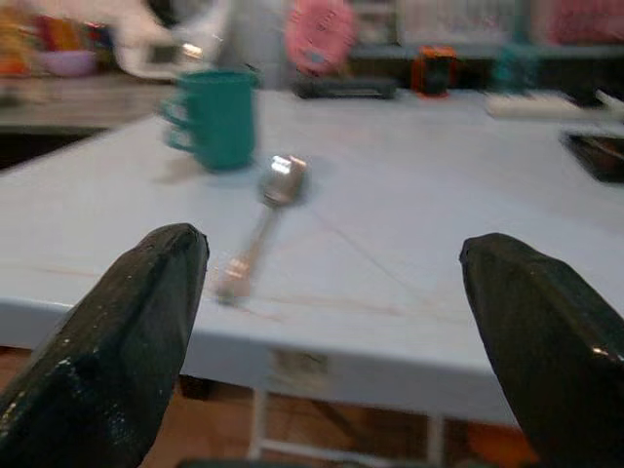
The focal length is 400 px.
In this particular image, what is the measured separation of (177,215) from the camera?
1.089 feet

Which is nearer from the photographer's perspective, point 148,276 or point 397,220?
point 148,276

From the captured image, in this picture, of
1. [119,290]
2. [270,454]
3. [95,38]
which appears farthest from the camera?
[95,38]

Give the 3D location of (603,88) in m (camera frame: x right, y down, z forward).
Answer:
(0.425, -0.202, 0.568)

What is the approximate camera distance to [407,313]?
0.727ft

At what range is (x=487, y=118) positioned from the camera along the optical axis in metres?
0.62

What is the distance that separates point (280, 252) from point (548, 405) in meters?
0.22

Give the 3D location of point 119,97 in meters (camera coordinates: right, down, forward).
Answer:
(-0.396, -0.271, 0.819)

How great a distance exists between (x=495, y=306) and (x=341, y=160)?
1.214 ft

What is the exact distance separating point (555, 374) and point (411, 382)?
0.450ft

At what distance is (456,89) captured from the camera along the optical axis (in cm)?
82.2

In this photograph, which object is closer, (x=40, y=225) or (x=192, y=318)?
(x=192, y=318)

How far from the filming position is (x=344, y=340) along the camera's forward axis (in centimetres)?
20.5

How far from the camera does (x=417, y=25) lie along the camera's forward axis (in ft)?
2.57

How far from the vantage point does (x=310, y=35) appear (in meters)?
0.78

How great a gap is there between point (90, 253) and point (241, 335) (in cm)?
14.8

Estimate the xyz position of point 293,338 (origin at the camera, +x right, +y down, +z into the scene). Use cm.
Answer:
(-0.8, 5.8, 20.7)

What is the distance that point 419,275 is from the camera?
252 millimetres

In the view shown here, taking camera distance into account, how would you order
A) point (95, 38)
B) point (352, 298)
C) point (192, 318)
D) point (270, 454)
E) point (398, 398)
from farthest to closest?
point (95, 38)
point (270, 454)
point (352, 298)
point (398, 398)
point (192, 318)

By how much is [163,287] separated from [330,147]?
43.2 centimetres

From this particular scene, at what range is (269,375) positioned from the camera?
210mm

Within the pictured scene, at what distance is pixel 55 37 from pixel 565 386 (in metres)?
1.51

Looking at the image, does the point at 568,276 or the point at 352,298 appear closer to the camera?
the point at 568,276
